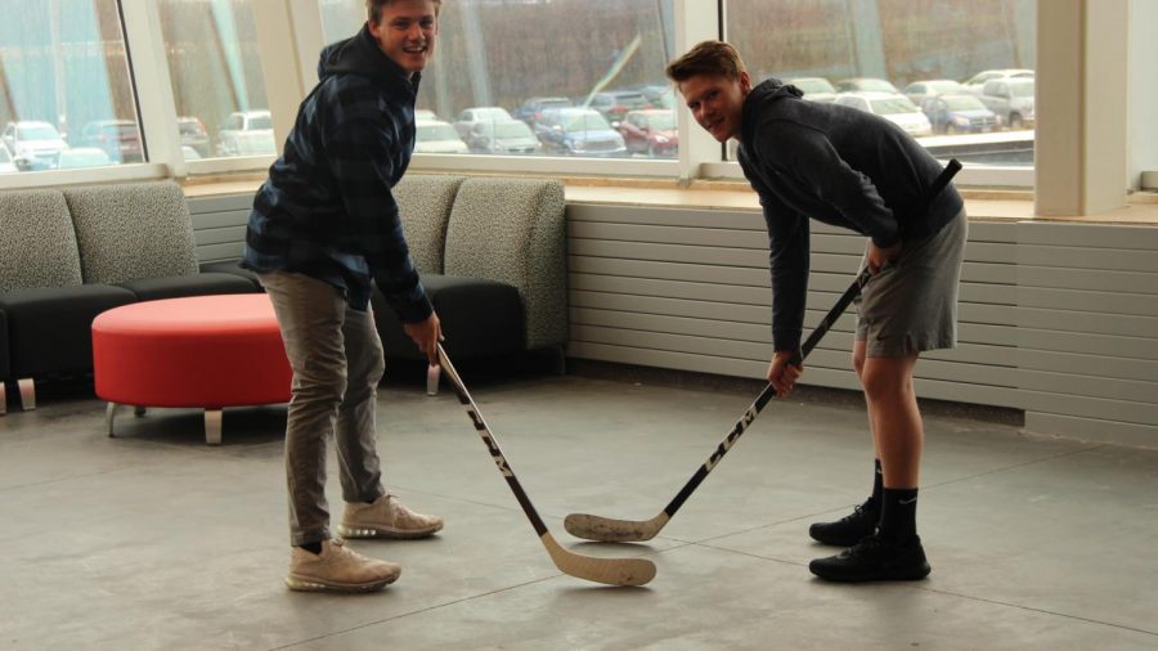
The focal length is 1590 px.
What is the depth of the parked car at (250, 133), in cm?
950.8
